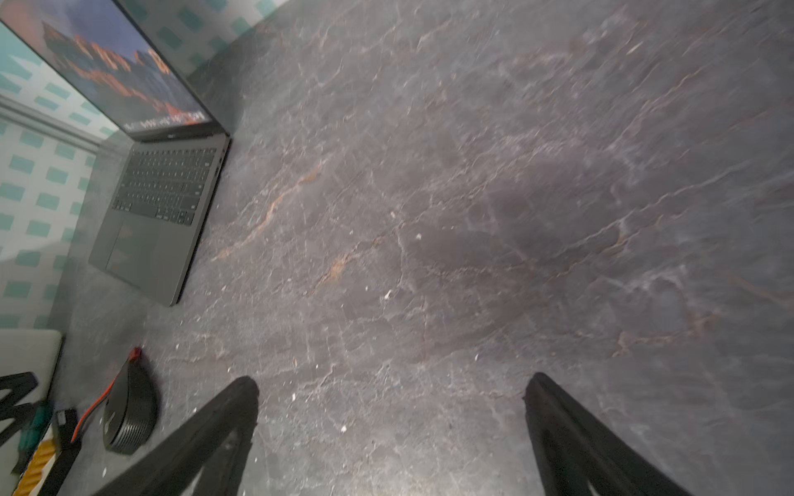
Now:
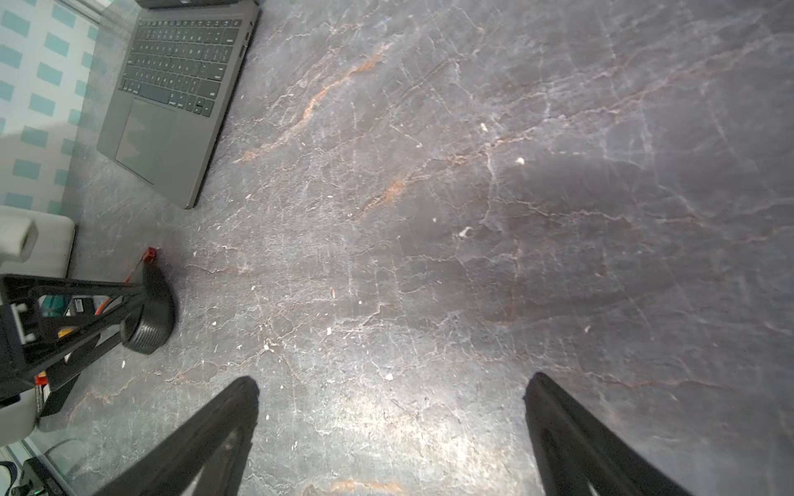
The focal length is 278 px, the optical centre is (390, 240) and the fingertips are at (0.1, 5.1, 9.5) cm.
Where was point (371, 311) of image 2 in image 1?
[326, 373]
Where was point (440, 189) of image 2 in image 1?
[368, 264]
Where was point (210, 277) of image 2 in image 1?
[191, 366]
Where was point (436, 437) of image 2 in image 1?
[384, 476]
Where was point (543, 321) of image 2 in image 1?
[447, 356]
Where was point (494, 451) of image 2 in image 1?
[427, 477]
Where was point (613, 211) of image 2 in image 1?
[480, 266]
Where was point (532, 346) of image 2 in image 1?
[443, 378]
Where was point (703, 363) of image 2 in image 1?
[549, 368]
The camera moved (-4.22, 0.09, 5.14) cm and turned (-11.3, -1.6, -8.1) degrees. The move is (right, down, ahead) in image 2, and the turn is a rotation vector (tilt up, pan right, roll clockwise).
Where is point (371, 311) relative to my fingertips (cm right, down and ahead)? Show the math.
In image 1: (326, 373)
Lens distortion: small
Without the rotation = (326, 373) rotated by (11.3, 1.6, 8.1) degrees = (325, 301)
Shift in x = 325 - 371 = -46 px
Pixels from centre = 325 - 390 = -65 px
Depth = (focal length × move right - pixels from centre × move ahead) / shift = (278 × (-4.22) - (-65) × 5.14) / (-46) = (-1173.16 - (-334.1)) / (-46) = -839.06 / (-46) = 18.2 cm
Right of the camera ≈ -1.2 cm
Down from the camera ≈ 4.4 cm
From the fingertips = (right, down, depth) - fingertips = (-1.2, 4.4, 18.2) - (0.1, 5.1, 9.5) = (-1.3, -0.7, 8.7) cm
Would closing now pinch that exact spot? no
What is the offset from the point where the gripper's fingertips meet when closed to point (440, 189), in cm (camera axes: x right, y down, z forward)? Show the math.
In image 1: (368, 264)
Lens distortion: small
Without the rotation = (368, 264) rotated by (11.3, 1.6, 8.1) degrees = (376, 206)
Shift in x = 376 - 440 = -64 px
Pixels from centre = 376 - 390 = -14 px
Depth = (focal length × move right - pixels from centre × move ahead) / shift = (278 × (-4.22) - (-14) × 5.14) / (-64) = (-1173.16 - (-71.96)) / (-64) = -1101.2 / (-64) = 17.2 cm
Right of the camera ≈ 3.1 cm
Down from the camera ≈ -2.9 cm
From the fingertips = (right, down, depth) - fingertips = (3.1, -2.9, 17.2) - (0.1, 5.1, 9.5) = (3.0, -8.0, 7.7) cm
Would closing now pinch that exact spot? no
